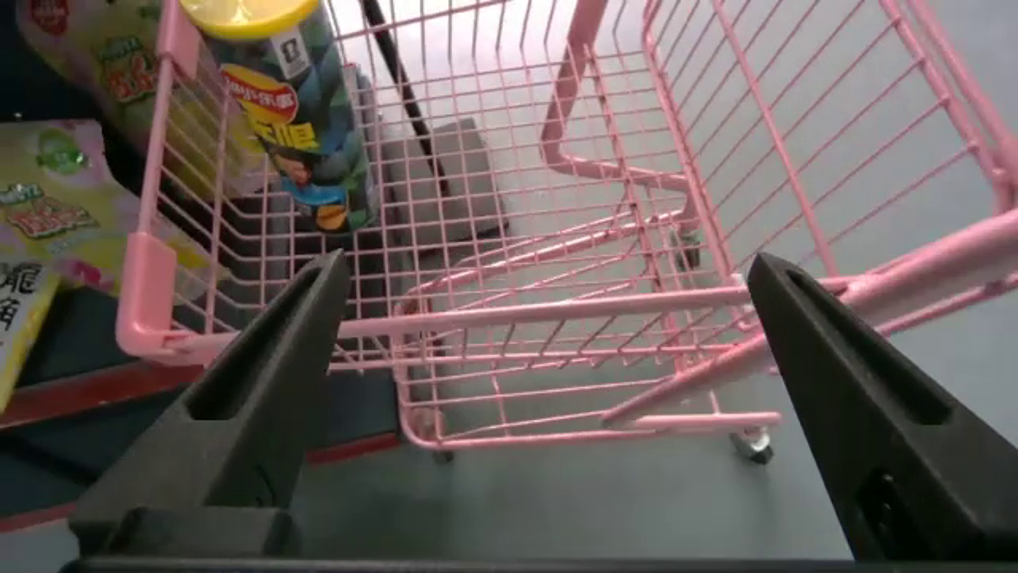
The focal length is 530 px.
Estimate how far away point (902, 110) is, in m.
1.172
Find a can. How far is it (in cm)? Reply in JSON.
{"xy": [271, 38], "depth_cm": 26.2}
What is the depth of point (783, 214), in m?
1.099
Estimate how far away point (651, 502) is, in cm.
91.1
